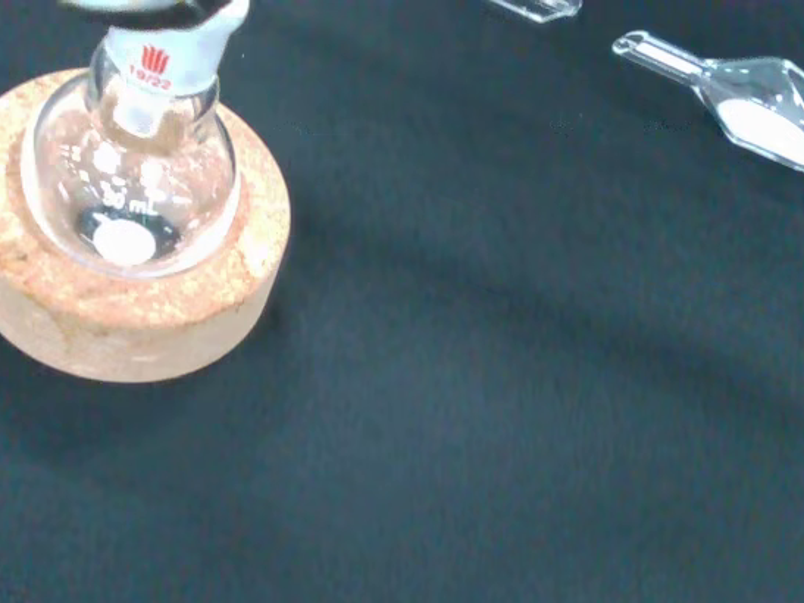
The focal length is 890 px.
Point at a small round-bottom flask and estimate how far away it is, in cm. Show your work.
Position in the image: (130, 175)
Edge pixels: (27, 131), (229, 141)
Size in pixels = sqrt((229 - 27)^2 + (141 - 131)^2) = 202 px
Real size: about 4.6 cm
Distance from the camera = focal length * real size / size in pixels = 890 * 4.6 / 202 = 20.3 cm
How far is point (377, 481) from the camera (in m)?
0.239
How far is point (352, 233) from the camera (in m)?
0.277
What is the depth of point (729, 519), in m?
0.275
